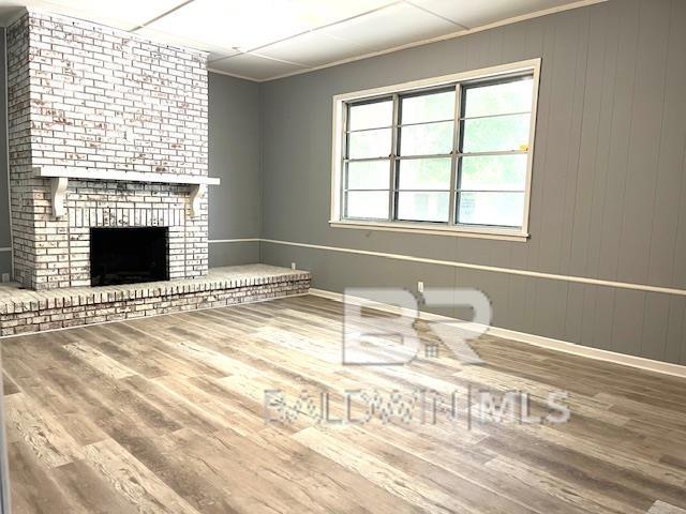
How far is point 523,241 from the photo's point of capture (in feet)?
15.4

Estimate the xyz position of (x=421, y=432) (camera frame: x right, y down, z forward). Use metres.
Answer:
(0.43, 0.96, 2.85)

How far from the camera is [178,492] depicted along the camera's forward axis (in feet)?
7.22

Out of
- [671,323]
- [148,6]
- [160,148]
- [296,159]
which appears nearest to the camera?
[671,323]

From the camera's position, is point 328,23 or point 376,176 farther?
point 376,176

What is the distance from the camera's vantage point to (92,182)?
5.30 meters

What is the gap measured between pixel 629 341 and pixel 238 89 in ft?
18.1

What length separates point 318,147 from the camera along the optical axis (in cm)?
653

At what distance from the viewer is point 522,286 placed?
15.5ft

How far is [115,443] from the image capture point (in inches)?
103

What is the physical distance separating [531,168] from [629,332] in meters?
1.58

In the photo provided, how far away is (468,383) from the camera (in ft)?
11.9

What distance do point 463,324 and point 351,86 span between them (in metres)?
3.04

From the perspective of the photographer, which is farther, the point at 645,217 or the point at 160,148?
the point at 160,148

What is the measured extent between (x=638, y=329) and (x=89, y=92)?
5.40 metres

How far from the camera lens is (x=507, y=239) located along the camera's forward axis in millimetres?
4777

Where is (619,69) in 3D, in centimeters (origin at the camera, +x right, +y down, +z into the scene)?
(216, -147, 407)

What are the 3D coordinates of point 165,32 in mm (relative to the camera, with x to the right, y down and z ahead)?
(-1798, -2276, 5285)

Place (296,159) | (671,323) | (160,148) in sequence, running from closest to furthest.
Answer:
1. (671,323)
2. (160,148)
3. (296,159)

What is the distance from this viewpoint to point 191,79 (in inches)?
234

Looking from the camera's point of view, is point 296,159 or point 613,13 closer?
point 613,13

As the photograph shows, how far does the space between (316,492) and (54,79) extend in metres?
4.64

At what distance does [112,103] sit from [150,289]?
1949 mm
